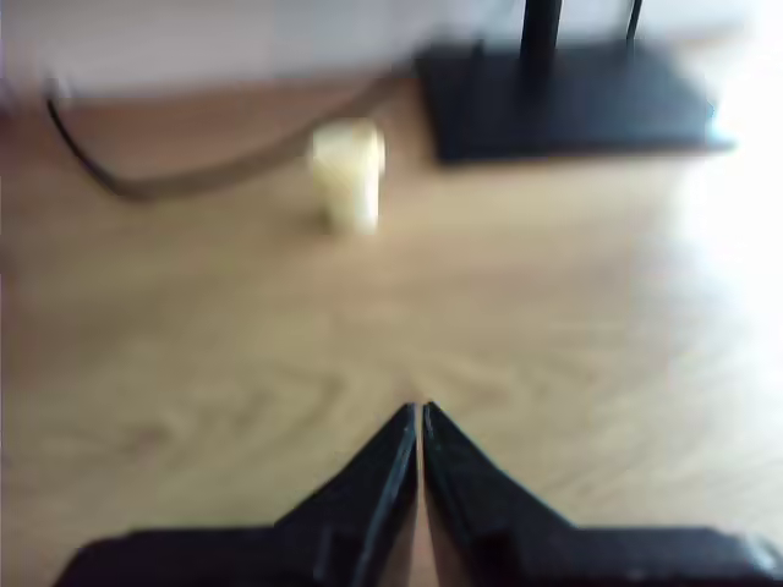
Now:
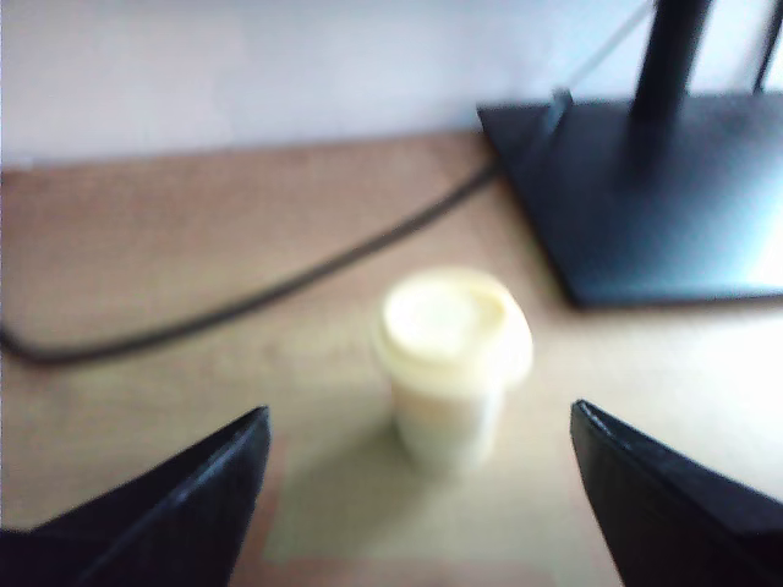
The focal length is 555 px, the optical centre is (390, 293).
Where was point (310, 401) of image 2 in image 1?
[283, 211]
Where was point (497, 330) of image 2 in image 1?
[363, 152]
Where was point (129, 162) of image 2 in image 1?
[170, 93]
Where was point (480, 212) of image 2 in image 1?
[401, 118]
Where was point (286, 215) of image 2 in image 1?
[276, 123]
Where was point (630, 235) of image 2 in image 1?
[485, 127]
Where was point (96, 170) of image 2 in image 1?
[148, 99]
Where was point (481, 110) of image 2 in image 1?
[416, 52]
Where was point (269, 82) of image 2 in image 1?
[264, 34]
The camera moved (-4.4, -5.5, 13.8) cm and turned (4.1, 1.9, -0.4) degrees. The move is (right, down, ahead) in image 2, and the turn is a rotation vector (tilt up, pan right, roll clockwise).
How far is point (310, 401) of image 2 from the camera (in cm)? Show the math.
In image 1: (283, 211)
Lens distortion: small
Without the rotation = (283, 211) rotated by (-4.1, -1.9, 0.4) degrees = (265, 250)
Parallax in y = 250 - 401 = -151 px
Pixels from centre = 250 - 293 = -43 px
Depth = (focal length × move down - pixels from centre × move ahead) / parallax = (555 × (-5.5) - (-43) × 13.8) / (-151) = (-3052.5 - (-593.4)) / (-151) = -2459.1 / (-151) = 16.3 cm
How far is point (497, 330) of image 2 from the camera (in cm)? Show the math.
In image 1: (363, 152)
Lens distortion: small
Without the rotation = (363, 152) rotated by (-4.1, -1.9, 0.4) degrees = (346, 193)
Parallax in x = 346 - 497 = -151 px
Pixels from centre = 346 - 390 = -44 px
Depth = (focal length × move right - pixels from centre × move ahead) / parallax = (555 × (-4.4) - (-44) × 13.8) / (-151) = (-2442 - (-607.2)) / (-151) = -1834.8 / (-151) = 12.2 cm
